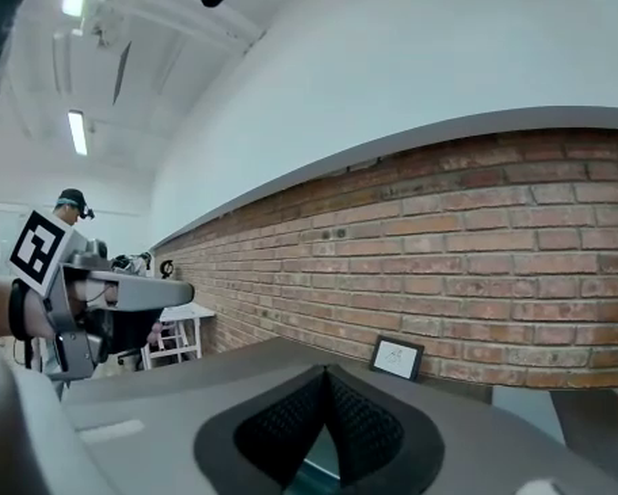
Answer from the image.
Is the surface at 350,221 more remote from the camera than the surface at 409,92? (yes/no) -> Yes.
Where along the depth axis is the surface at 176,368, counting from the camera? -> 52.8cm.
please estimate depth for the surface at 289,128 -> 75.7cm.
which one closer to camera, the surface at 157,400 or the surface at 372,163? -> The surface at 157,400.
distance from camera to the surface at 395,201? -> 58.7cm.
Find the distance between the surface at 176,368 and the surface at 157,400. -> 18.5cm.
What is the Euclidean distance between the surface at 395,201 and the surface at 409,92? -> 31.2cm.
